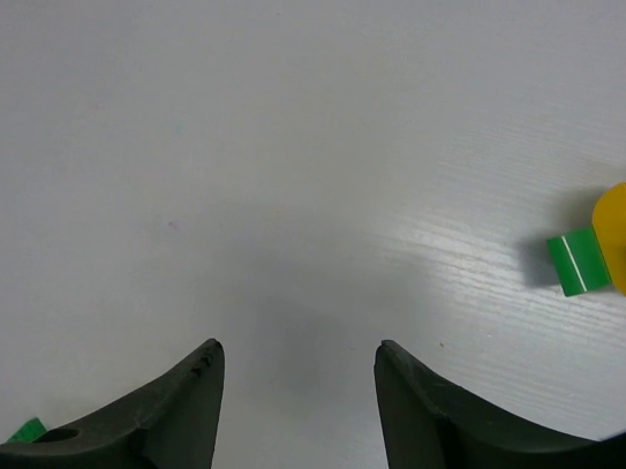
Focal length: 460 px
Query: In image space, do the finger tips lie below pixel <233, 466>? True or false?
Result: false
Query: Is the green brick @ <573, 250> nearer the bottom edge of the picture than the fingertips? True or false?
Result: false
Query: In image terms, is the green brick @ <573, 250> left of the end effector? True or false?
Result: false
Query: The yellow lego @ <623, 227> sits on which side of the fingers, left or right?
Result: right
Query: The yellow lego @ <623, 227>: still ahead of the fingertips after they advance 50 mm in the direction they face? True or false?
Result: true
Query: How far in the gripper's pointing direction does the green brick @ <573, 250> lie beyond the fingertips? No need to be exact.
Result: 0.08 m
